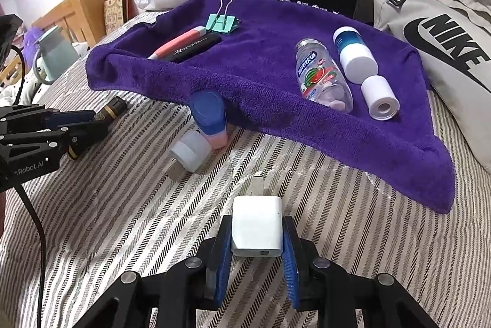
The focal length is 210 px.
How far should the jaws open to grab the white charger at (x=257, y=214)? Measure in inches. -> 1.0 inches.
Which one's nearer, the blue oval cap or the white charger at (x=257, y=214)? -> The white charger.
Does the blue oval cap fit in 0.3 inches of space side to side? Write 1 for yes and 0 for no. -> 0
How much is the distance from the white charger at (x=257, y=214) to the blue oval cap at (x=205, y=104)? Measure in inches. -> 3.0 inches.
